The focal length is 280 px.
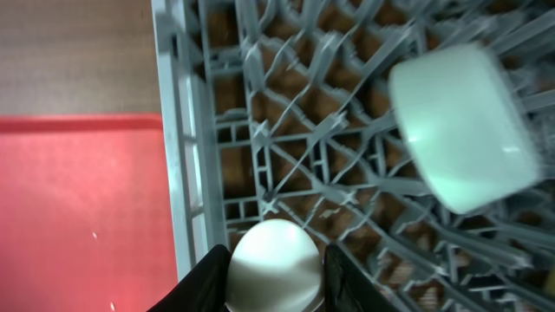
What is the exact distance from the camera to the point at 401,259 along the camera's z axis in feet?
0.883

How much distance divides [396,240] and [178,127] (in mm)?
218

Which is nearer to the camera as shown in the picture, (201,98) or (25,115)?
(201,98)

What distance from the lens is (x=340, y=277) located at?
71 millimetres

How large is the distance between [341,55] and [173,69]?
157 millimetres

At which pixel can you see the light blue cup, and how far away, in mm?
(469,126), 149 mm

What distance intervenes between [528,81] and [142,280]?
40.8 centimetres

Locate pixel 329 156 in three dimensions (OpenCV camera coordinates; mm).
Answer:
(51, 1, 261)

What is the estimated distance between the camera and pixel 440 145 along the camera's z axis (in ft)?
0.514

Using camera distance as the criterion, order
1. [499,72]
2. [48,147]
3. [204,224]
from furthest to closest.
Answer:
[48,147], [204,224], [499,72]

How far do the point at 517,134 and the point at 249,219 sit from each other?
0.647ft

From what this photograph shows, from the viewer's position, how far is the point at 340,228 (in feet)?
0.873

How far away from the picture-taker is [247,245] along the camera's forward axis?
0.090 meters

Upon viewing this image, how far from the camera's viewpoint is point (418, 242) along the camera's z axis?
272 mm

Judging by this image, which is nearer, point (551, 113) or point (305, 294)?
point (305, 294)

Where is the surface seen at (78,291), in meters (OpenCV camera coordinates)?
(-0.192, 0.133, 0.272)

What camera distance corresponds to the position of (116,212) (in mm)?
276

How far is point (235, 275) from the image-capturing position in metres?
0.087
